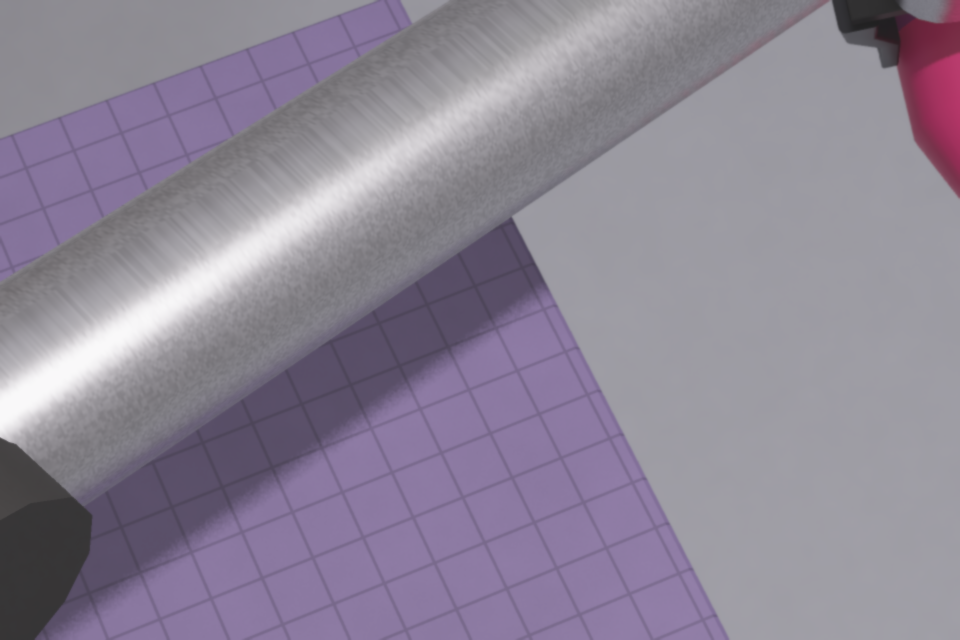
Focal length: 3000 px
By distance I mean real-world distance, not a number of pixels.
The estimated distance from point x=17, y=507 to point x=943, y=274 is 1537 mm.
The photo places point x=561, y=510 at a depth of 1102 mm.
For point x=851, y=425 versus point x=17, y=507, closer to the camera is point x=17, y=507.
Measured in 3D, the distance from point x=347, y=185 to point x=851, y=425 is 1387 mm.
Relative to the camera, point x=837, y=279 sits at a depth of 2111 mm.
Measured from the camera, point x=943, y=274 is 2112 mm away.
